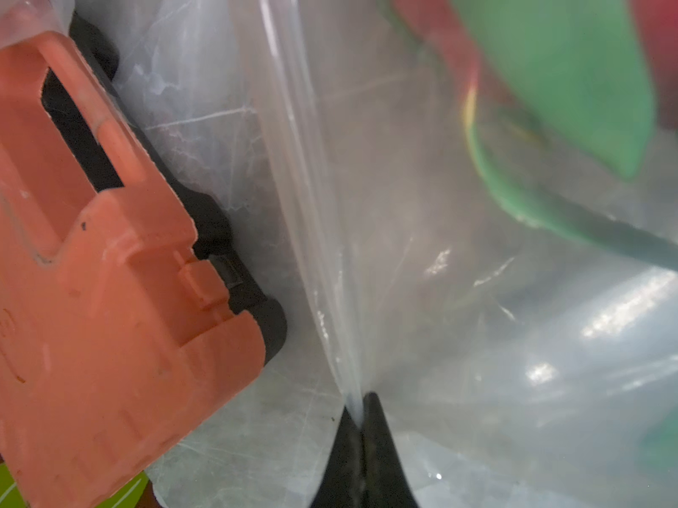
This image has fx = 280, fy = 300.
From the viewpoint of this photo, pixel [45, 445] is 161 mm away.
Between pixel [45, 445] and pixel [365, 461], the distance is 189 mm.
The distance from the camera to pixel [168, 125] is 170 mm.
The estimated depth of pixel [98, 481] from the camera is 146 mm.
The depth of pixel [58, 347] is 139 mm.
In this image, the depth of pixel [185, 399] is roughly 109 mm.
